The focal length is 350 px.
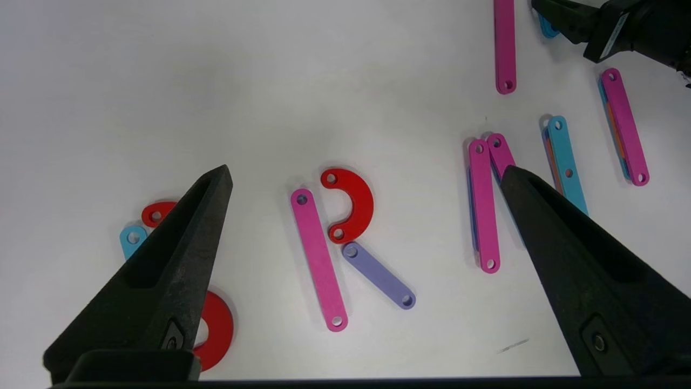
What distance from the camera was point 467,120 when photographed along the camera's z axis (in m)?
0.344

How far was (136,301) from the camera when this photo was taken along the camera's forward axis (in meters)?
0.072

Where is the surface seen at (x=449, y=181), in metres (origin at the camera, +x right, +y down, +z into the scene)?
(0.105, -0.010, 0.340)

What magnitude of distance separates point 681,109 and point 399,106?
1.089 ft

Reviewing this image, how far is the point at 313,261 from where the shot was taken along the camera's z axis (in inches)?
12.05

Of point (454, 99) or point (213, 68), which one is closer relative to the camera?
point (213, 68)

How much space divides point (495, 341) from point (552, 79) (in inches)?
10.88

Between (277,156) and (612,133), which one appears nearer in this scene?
(277,156)

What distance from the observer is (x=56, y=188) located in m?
0.282

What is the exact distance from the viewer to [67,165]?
0.931 ft

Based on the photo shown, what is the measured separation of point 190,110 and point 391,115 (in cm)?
18.0

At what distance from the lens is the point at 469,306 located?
0.344m

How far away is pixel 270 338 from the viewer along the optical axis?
1.018 feet

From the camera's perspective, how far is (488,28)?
350 mm

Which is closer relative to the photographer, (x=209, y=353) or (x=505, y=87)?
(x=209, y=353)

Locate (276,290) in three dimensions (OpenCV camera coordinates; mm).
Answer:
(-58, 89, 311)

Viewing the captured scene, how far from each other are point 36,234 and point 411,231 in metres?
0.319

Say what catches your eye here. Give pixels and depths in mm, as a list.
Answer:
- leaning pink strips [483, 205]: 336 mm
